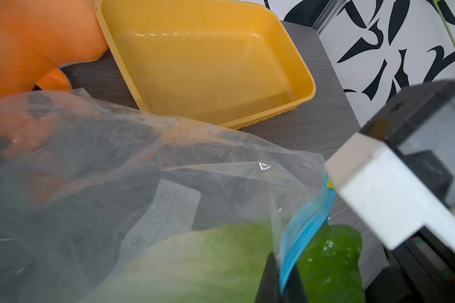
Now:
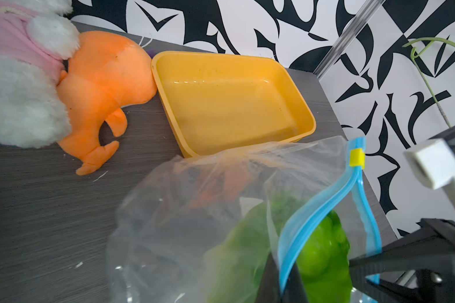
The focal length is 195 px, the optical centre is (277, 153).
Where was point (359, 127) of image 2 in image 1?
[364, 92]
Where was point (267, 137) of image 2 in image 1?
[259, 104]
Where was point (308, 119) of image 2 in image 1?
[306, 82]
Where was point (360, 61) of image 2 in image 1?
[368, 9]
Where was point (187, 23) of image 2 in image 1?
out of view
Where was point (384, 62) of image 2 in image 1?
[398, 9]
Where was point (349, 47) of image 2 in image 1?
out of view
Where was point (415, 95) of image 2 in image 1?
[434, 50]
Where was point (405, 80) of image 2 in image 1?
[423, 31]
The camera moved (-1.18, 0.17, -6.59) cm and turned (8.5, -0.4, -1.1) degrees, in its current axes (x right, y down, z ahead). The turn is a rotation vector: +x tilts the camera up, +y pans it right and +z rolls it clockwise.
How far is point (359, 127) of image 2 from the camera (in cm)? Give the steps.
In image 1: (364, 92)
Lens distortion: small
Corrected for the turn = (364, 92) rotated by (-8.5, 0.4, 1.1) degrees = (364, 124)
Disparity in x = 364 - 359 = 5 px, too small to triangulate
Estimated depth ~ 73.1 cm
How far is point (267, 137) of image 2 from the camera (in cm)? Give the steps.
In image 1: (259, 104)
Lens distortion: small
Corrected for the turn = (259, 104) rotated by (-8.5, 0.4, 1.1) degrees = (261, 134)
Disparity in x = 261 - 267 = -6 px, too small to triangulate
Estimated depth ~ 50.4 cm
